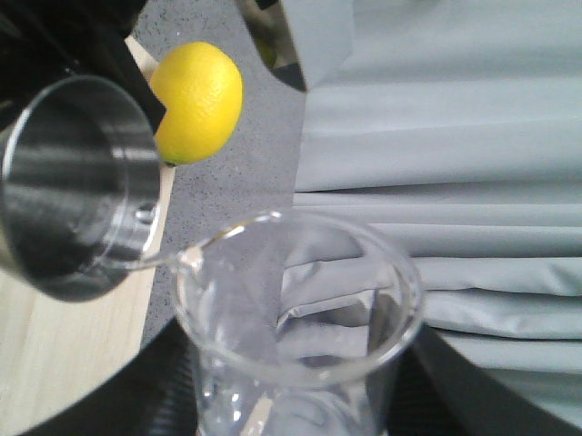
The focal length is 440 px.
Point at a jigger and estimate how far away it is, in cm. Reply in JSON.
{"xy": [77, 182], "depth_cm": 10.8}
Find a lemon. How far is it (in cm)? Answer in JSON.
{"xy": [195, 101], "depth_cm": 28.3}
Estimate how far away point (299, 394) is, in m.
0.096
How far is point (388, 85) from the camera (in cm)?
73.4
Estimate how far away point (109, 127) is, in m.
0.109
